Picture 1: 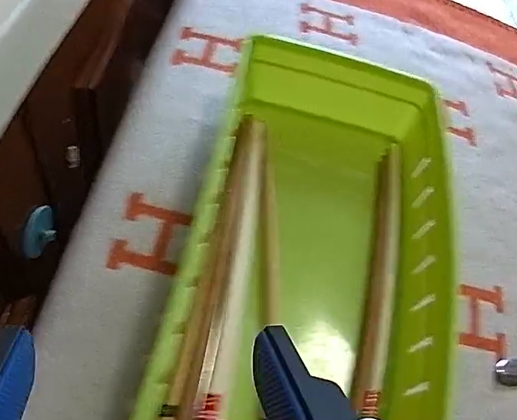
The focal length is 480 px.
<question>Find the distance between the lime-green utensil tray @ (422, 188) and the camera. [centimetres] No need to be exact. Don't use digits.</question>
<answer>Twenty-five centimetres</answer>
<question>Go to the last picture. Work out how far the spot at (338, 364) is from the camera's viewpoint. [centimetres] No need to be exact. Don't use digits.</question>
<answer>Twenty-one centimetres</answer>
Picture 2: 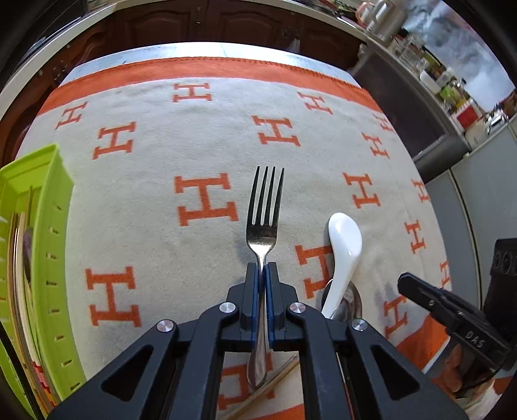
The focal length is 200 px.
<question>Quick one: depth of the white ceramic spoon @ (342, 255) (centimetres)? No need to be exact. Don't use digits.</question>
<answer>Fifteen centimetres</answer>
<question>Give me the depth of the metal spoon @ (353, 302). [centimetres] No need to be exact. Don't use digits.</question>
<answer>Fifteen centimetres</answer>
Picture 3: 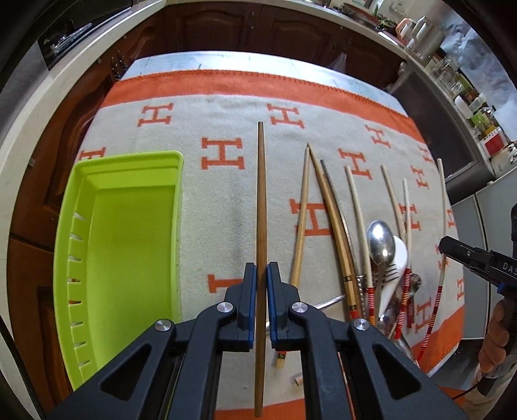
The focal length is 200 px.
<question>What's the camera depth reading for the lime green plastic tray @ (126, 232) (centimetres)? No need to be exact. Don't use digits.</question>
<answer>Sixteen centimetres</answer>
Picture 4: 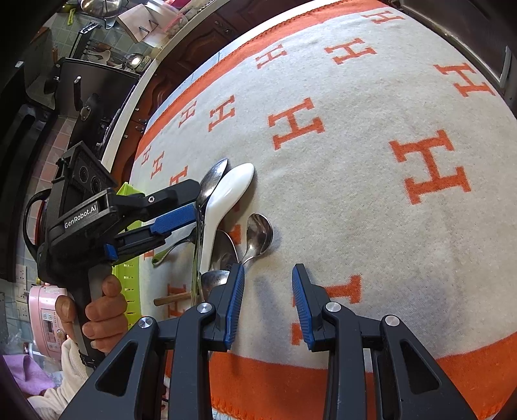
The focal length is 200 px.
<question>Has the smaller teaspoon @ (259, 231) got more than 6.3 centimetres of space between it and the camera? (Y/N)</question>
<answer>Y</answer>
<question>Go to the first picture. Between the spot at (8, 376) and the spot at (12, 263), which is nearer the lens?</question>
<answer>The spot at (8, 376)</answer>
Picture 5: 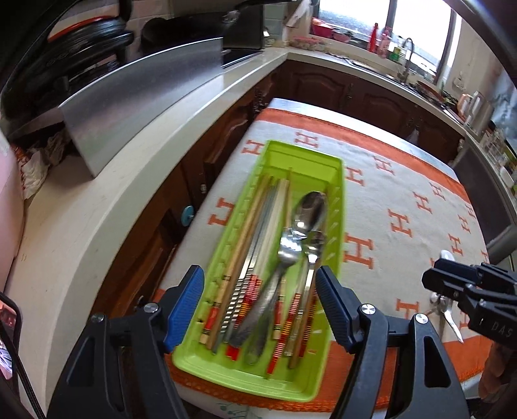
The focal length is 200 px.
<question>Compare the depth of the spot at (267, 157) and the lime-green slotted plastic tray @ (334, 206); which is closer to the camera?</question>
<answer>The lime-green slotted plastic tray @ (334, 206)</answer>
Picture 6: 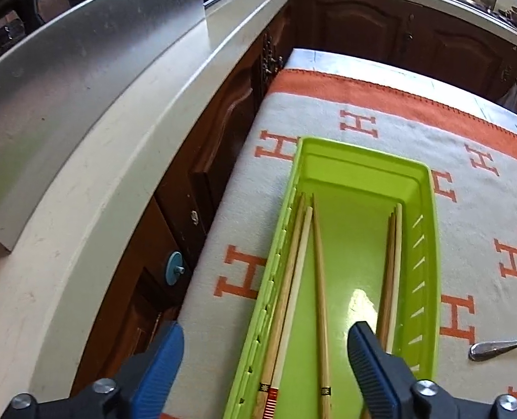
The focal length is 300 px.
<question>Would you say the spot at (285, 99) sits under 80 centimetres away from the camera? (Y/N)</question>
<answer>Y</answer>
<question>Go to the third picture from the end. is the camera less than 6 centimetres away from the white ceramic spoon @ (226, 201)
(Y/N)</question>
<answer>N</answer>
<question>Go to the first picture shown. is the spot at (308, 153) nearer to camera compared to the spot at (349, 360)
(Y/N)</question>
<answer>N</answer>
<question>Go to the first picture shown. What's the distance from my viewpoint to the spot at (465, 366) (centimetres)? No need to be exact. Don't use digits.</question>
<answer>Twenty-two centimetres</answer>
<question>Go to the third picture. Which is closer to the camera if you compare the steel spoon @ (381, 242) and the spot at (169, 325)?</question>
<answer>The spot at (169, 325)</answer>
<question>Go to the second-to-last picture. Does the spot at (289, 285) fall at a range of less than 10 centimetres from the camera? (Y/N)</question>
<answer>N</answer>
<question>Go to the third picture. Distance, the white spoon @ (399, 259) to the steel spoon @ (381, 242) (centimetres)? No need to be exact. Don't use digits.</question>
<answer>Three centimetres</answer>
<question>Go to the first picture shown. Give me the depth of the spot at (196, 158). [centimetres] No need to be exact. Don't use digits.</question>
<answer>Twenty-six centimetres</answer>
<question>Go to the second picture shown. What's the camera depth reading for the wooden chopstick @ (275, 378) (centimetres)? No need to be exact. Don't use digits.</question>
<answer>Twelve centimetres</answer>
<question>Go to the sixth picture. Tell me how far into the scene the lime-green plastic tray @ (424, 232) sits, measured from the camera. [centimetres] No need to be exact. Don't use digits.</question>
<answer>Twenty-one centimetres</answer>
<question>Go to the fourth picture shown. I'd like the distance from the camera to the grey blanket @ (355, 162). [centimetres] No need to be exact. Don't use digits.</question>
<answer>Twelve centimetres</answer>
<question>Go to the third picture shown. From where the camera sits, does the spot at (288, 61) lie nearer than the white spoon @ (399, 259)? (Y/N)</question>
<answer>N</answer>
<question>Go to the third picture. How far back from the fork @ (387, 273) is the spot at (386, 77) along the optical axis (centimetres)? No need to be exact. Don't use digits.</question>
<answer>Forty-nine centimetres</answer>
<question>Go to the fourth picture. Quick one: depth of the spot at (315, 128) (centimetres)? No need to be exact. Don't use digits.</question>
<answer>Fourteen centimetres</answer>
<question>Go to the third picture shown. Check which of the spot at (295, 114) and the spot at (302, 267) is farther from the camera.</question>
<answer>The spot at (295, 114)</answer>
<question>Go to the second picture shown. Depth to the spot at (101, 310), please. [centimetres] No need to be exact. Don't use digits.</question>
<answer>Ten centimetres</answer>
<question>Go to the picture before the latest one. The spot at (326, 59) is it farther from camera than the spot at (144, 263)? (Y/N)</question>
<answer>Y</answer>
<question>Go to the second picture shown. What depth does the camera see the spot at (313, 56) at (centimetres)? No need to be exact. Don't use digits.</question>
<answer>Sixty-six centimetres</answer>
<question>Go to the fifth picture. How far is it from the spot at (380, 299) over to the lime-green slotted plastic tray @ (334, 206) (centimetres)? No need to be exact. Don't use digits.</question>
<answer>Thirteen centimetres</answer>
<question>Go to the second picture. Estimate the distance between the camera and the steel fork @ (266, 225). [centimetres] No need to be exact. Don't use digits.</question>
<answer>Fifteen centimetres</answer>
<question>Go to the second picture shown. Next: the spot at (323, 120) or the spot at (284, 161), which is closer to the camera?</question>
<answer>The spot at (284, 161)</answer>
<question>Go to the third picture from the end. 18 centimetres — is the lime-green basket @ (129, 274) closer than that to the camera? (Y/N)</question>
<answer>N</answer>
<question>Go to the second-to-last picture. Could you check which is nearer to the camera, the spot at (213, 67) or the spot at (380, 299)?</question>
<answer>The spot at (380, 299)</answer>
